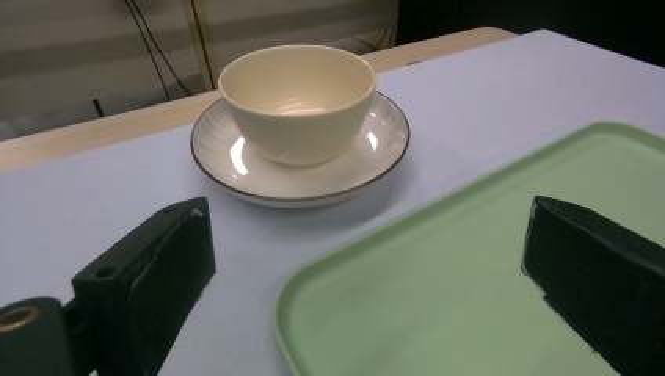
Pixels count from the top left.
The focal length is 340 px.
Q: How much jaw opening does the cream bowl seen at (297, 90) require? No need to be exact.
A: Maybe 10 centimetres.
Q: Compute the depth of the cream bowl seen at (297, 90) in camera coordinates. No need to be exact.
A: It's roughly 32 centimetres from the lens.
